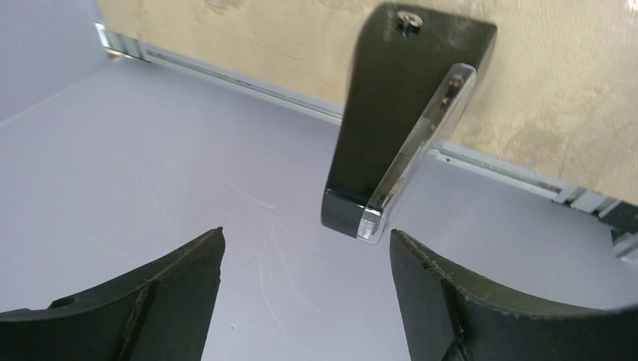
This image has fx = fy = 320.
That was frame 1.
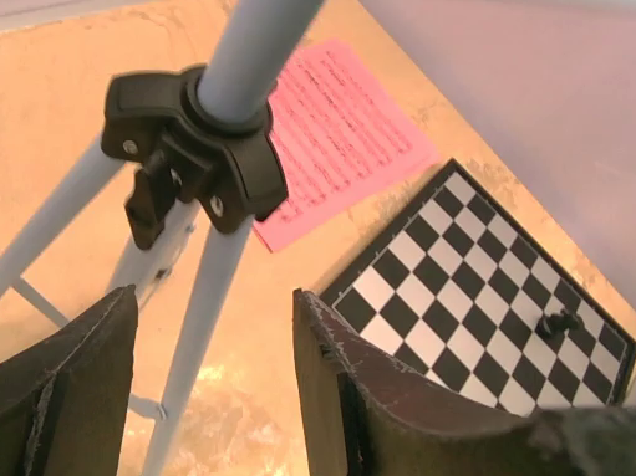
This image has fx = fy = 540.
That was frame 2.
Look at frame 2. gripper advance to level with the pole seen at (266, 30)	4 centimeters
